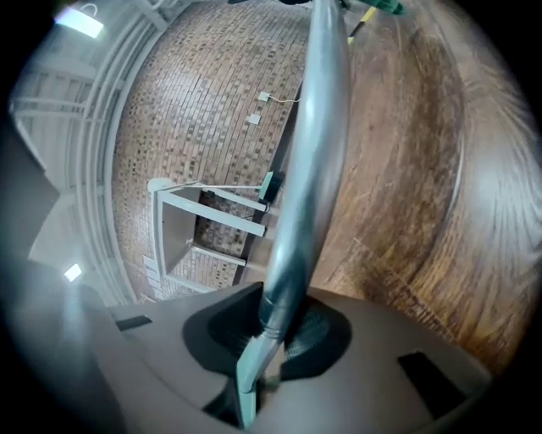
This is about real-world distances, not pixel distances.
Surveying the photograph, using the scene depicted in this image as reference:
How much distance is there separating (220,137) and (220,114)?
0.238 metres

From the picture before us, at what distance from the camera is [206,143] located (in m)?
1.046

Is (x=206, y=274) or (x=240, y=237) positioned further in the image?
(x=206, y=274)

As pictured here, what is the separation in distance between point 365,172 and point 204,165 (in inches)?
52.48

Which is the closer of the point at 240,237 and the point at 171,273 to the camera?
the point at 171,273

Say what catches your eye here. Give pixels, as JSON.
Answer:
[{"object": "metal tube", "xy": [313, 153]}]

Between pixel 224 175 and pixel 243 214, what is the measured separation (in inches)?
16.78

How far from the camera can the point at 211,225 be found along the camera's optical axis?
1.306 m

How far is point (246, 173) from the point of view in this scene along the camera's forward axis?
3.780ft

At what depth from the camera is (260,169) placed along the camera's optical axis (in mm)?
1142

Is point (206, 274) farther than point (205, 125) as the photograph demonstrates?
Yes

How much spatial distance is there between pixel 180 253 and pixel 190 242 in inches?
7.82

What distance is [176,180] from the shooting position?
1.141 metres

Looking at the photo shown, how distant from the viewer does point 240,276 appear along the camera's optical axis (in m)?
1.534

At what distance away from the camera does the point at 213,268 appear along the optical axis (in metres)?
1.487

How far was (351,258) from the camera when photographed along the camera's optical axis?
103 millimetres

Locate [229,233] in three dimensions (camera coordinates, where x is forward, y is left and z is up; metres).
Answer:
(1.343, 0.460, -0.185)

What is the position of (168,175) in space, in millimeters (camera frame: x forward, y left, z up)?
(1121, 1100, 438)
